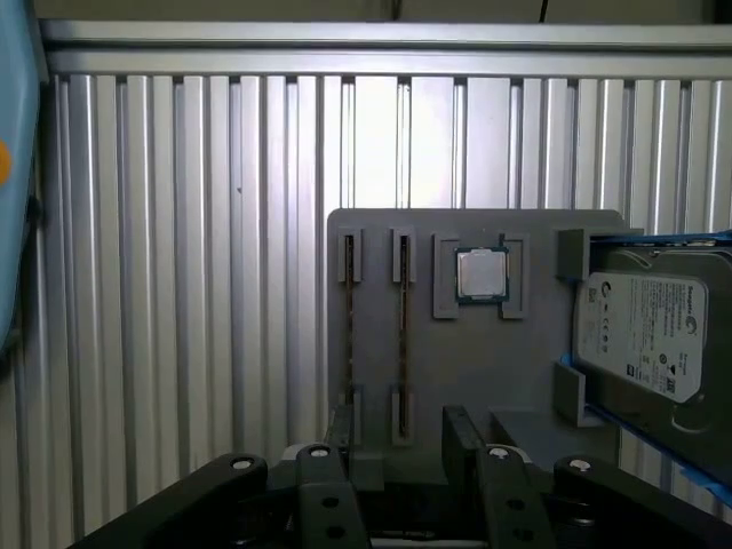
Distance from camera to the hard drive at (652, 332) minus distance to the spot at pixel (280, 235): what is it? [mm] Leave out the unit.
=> -90
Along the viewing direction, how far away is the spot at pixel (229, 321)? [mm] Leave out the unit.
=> 323
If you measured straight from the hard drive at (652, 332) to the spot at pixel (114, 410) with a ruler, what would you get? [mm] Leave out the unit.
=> 351
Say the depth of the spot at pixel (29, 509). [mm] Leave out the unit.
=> 335
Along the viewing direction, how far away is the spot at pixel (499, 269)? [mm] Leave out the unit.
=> 302
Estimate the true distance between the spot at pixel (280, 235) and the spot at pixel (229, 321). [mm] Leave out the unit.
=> 72
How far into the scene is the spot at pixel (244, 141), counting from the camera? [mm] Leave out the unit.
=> 316
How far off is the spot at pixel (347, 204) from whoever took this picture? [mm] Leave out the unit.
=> 317
